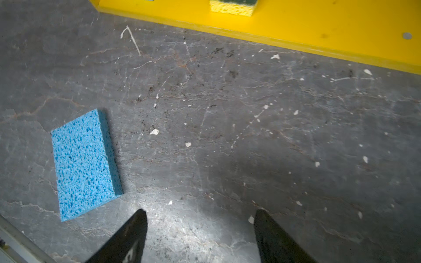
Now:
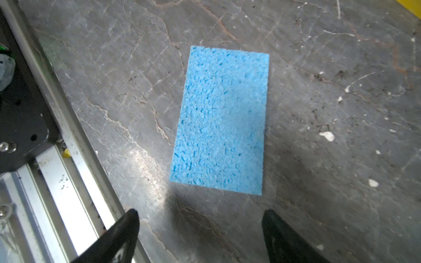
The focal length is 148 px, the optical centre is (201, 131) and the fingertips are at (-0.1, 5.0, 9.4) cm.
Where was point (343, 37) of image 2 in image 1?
[145, 66]
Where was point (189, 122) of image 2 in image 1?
[62, 178]
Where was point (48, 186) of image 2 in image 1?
out of view
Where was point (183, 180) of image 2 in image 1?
[69, 216]
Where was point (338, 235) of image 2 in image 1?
[178, 189]
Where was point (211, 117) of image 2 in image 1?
[74, 167]
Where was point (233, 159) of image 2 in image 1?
[94, 184]
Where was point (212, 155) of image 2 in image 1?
[81, 190]
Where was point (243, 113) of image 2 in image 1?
[91, 153]
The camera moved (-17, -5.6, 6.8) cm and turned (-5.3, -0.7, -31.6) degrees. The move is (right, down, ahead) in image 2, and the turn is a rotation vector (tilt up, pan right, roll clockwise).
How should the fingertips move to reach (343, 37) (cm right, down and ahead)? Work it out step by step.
Match in image 1: (145, 66)
Lens distortion: small
With the camera's turn undone = (145, 66) rotated by (5.3, 0.7, 31.6) degrees = (192, 29)
Shift in x = 192 - 343 = -151 px
Pixels from centre = 192 - 201 = -9 px
Depth = (focal length * move right - pixels from centre * move ahead) / shift = (148 * (-17) - (-9) * 6.8) / (-151) = (-2516 - (-61.2)) / (-151) = -2454.8 / (-151) = 16.3 cm
Right of the camera: about 15.7 cm
Down from the camera: about -9.7 cm
From the fingertips = (right, down, depth) - fingertips = (15.7, -9.7, 16.3) - (-0.1, 5.0, 9.4) = (15.8, -14.7, 6.9) cm
Between the fingers? no
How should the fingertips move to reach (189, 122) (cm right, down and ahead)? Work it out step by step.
Match in image 1: (62, 178)
Lens distortion: small
With the camera's turn undone = (62, 178) rotated by (5.3, 0.7, 31.6) degrees = (65, 86)
Shift in x = 65 - 189 = -124 px
Pixels from centre = 65 - 201 = -136 px
Depth = (focal length * move right - pixels from centre * move ahead) / shift = (148 * (-17) - (-136) * 6.8) / (-124) = (-2516 - (-924.8)) / (-124) = -1591.2 / (-124) = 12.8 cm
Right of the camera = (x - centre x) * depth / focal length = (189 - 201) * 12.8 / 148 = -1.0 cm
Down from the camera = (y - centre y) * depth / focal length = (122 - 131) * 12.8 / 148 = -0.8 cm
From the fingertips = (right, down, depth) - fingertips = (-1.0, -0.8, 12.8) - (-0.1, 5.0, 9.4) = (-0.9, -5.8, 3.4) cm
Between the fingers? no
